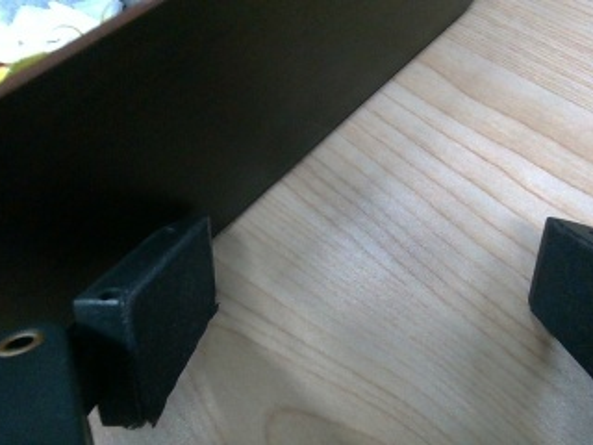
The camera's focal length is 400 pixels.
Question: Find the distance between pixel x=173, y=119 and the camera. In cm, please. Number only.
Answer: 7.4

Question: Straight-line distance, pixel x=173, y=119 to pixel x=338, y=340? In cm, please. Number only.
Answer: 6.1

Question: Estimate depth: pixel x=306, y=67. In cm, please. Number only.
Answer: 9.5

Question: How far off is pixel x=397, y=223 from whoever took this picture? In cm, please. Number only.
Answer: 11.0

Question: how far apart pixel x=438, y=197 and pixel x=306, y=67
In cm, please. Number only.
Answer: 5.1

